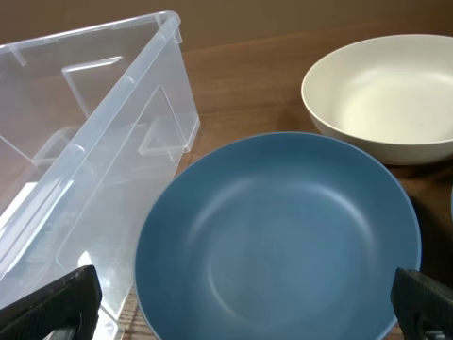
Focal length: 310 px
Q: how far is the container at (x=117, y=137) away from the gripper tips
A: 0.184 m
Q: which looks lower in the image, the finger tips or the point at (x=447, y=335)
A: the point at (x=447, y=335)
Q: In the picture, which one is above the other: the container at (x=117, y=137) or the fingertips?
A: the container at (x=117, y=137)
